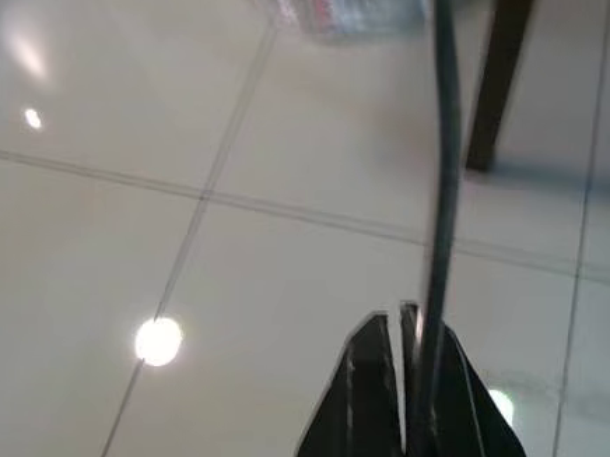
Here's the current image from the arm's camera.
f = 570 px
nearer item, the point at <512, 171> vs the point at <346, 90> = the point at <512, 171>
the point at <584, 414> depth value = 597 mm
distance to the point at <365, 10> minus distance to the point at <514, 56> = 375 mm
line length the point at <514, 56> to the point at <512, 171> = 189 mm
nearer to lens (the point at <274, 31> / the point at <272, 249>) = the point at <272, 249>
real distance the point at <274, 31> to the point at <272, 249> = 432 mm
